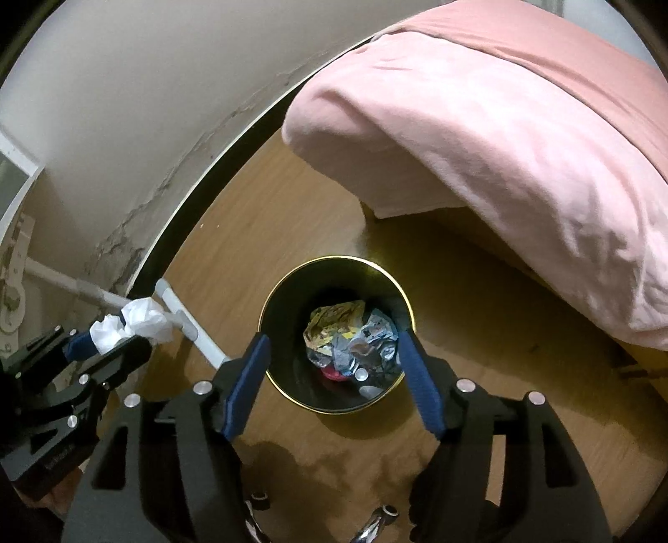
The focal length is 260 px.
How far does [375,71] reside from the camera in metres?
0.267

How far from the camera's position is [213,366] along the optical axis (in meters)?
0.631

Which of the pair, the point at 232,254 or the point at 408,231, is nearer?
the point at 408,231

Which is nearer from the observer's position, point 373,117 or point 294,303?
point 373,117

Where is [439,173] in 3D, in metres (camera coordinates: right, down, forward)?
(0.109, -0.106, 0.236)

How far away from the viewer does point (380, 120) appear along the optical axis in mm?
228

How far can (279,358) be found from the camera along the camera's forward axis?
0.429 metres

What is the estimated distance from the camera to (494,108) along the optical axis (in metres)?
0.202

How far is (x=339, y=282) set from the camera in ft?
1.634

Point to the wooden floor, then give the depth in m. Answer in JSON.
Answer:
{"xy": [479, 334], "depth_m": 0.530}

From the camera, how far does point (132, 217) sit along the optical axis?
64.1cm

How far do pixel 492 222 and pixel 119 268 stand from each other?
1027mm

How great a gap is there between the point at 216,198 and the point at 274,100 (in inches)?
18.60

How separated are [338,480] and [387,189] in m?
0.649

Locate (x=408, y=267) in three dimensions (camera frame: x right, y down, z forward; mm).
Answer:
(188, -20, 627)

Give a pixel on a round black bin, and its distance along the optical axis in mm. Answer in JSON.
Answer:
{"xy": [292, 301], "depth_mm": 467}

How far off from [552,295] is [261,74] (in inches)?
47.88

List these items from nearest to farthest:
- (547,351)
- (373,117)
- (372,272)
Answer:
(373,117)
(372,272)
(547,351)

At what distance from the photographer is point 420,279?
61.1 cm
